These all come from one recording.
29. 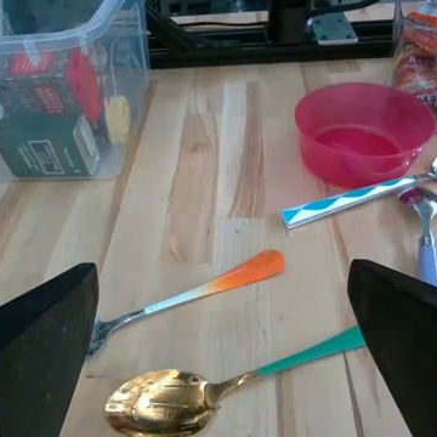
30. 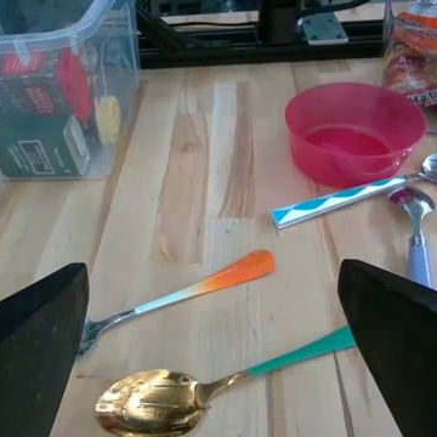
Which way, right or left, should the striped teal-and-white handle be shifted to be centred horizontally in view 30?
left

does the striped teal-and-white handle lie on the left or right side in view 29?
right

